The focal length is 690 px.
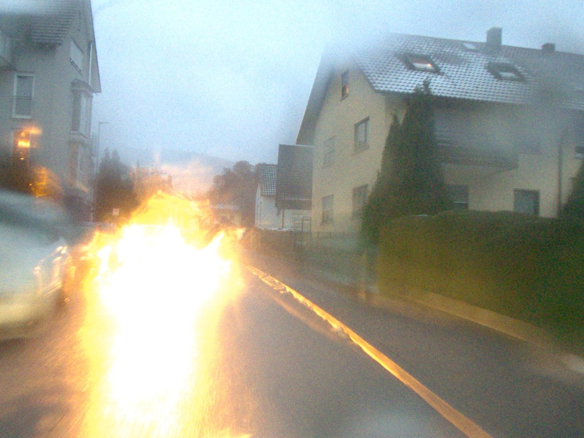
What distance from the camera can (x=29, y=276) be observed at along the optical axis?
9.40m

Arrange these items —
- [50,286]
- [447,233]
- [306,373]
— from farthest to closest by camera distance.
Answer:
[447,233]
[50,286]
[306,373]

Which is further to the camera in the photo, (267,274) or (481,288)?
(267,274)

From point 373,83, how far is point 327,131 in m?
8.23

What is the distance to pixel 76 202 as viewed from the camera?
38491 millimetres

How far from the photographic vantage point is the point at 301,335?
9.95m

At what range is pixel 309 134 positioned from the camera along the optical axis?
3800cm

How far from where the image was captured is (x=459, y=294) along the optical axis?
12.3 meters

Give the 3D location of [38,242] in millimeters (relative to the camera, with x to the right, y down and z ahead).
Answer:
(-3920, 345, 10477)

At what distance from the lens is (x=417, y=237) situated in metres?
14.4

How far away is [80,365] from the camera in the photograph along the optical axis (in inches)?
294

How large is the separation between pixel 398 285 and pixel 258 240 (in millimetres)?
33632

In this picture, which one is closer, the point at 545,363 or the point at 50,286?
the point at 545,363

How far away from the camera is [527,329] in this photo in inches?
377

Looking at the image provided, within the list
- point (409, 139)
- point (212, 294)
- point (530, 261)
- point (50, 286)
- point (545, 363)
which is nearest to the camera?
point (545, 363)

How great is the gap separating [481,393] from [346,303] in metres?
7.30

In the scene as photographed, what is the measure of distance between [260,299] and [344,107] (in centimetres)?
2020

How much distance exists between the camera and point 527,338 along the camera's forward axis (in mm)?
9555

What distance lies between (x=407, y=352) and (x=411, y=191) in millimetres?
13827

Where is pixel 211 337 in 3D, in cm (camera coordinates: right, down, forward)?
(-111, 154, 939)

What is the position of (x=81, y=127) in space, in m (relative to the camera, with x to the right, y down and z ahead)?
(-11.85, -4.94, 38.15)

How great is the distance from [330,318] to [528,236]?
3622mm

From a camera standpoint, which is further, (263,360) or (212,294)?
(212,294)
